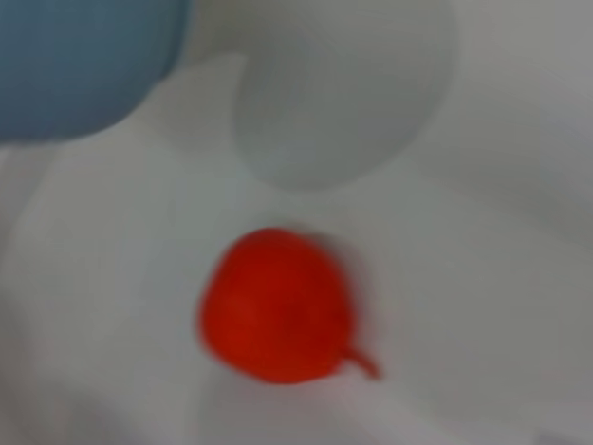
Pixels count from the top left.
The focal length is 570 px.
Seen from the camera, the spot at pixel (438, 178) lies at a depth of 30 centimeters.
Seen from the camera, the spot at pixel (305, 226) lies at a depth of 33 centimeters.
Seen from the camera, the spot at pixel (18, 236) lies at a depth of 45 centimeters.
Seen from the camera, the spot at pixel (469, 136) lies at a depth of 30 centimeters.
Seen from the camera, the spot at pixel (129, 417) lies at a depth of 34 centimeters.
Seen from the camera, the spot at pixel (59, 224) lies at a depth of 43 centimeters.
